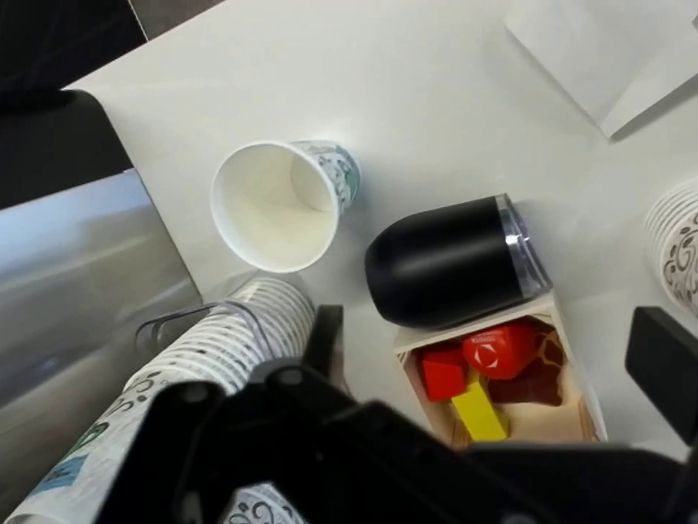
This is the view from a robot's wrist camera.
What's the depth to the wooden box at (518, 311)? From the viewpoint of this photo, the wooden box at (518, 311) is 38.3 centimetres away.
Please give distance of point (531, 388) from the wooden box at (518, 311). The actual distance between point (531, 388) and the wooden box at (518, 311) is close to 10.7 centimetres.
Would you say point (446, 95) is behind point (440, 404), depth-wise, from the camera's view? nope
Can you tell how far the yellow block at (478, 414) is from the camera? The z-distance from the camera to the yellow block at (478, 414) is 45.6 centimetres.
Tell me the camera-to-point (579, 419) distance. Looking through the camera, point (579, 419) is about 45.8 centimetres away.
